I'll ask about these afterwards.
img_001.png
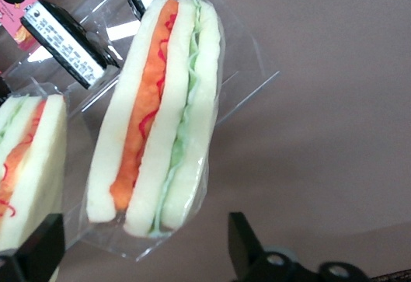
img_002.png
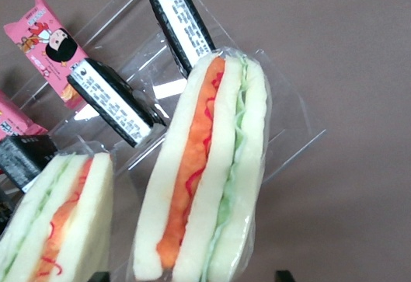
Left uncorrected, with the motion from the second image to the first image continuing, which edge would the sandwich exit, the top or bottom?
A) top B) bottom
A
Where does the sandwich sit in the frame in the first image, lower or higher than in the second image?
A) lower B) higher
B
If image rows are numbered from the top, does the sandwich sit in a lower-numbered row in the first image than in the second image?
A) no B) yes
B
